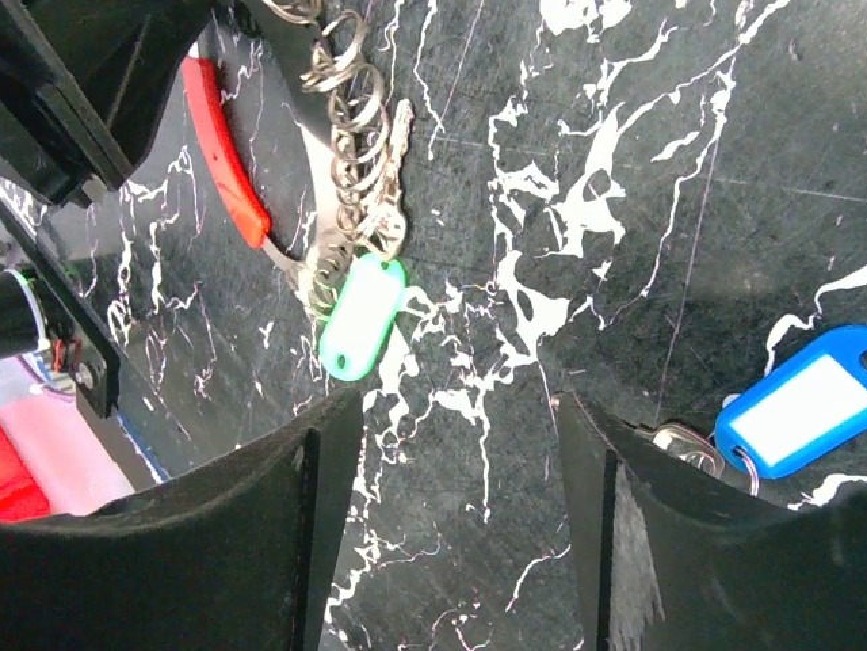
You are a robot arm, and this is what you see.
Confirm or deny: the green key tag is wider than 0.01 m.
yes

Which is nearer in depth, the blue-tagged key located at (843, 383) or the green key tag?
the blue-tagged key

